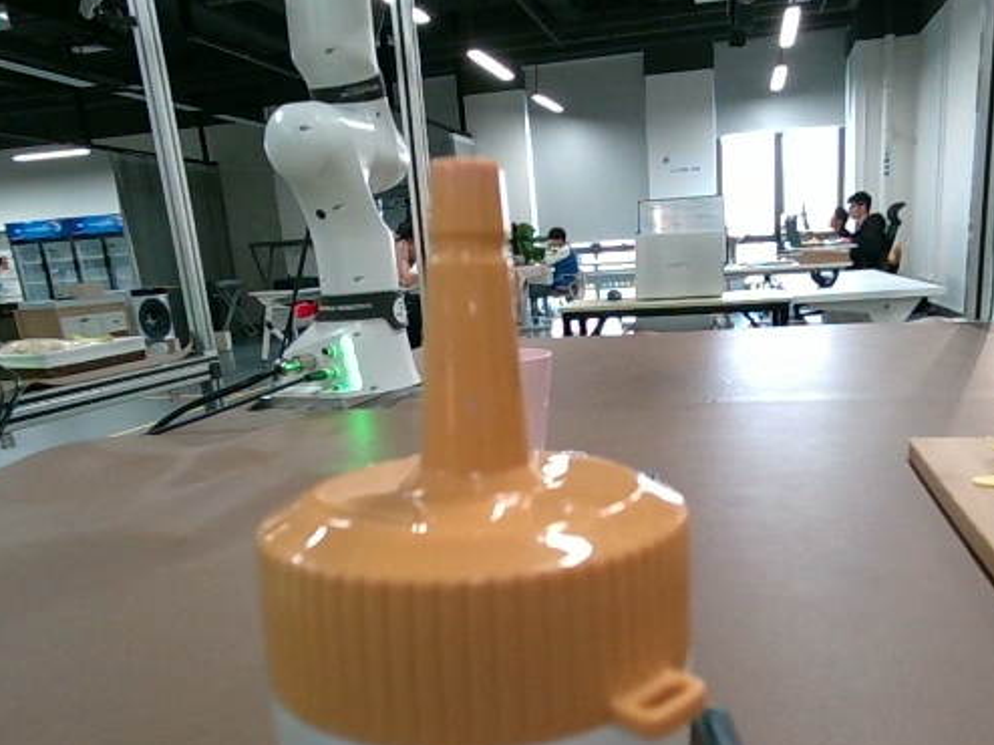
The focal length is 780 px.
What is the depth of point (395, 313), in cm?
112.4
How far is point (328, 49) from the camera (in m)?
1.029
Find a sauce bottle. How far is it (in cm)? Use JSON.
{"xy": [475, 655], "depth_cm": 8.7}
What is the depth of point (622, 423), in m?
0.866
